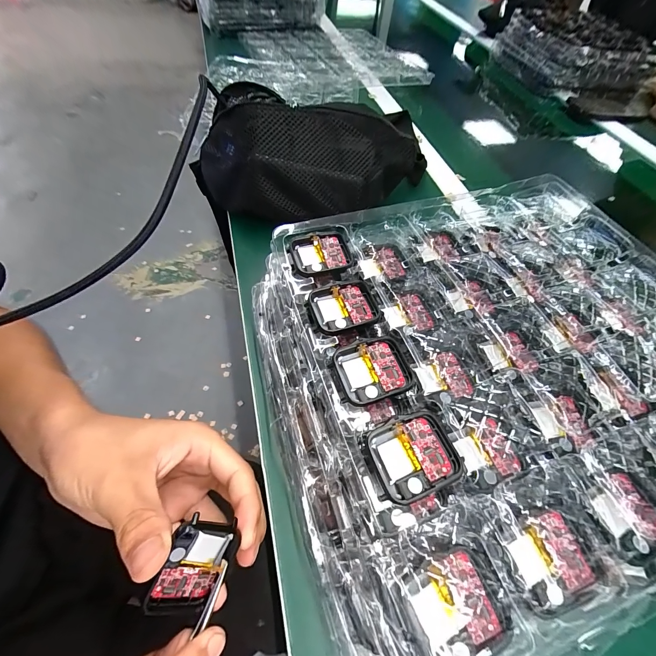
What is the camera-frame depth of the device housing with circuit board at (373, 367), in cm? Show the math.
Opposite edges: (341, 384), (406, 362)
True size across the line of sight ~ 4.1 cm
Size in pixels = sqrt((406 - 341)**2 + (384 - 362)**2) = 69 px
Focal length ~ 300 px
Distance = focal length * true size / size in pixels = 300 * 4.1 / 69 = 17.8 cm
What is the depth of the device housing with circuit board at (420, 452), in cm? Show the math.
Opposite edges: (396, 420), (433, 493)
True size across the line of sight ~ 4.3 cm
Size in pixels = sqrt((433 - 396)**2 + (493 - 420)**2) = 82 px
Distance = focal length * true size / size in pixels = 300 * 4.3 / 82 = 15.7 cm
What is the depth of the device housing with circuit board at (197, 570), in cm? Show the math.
Opposite edges: (196, 513), (151, 614)
True size across the line of sight ~ 5.7 cm
Size in pixels = sqrt((196 - 151)**2 + (614 - 513)**2) = 111 px
Distance = focal length * true size / size in pixels = 300 * 5.7 / 111 = 15.4 cm
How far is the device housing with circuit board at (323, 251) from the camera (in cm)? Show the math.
Opposite edges: (290, 254), (349, 254)
True size across the line of sight ~ 4.5 cm
Size in pixels = 349 - 290 = 59 px
Distance = focal length * true size / size in pixels = 300 * 4.5 / 59 = 22.9 cm
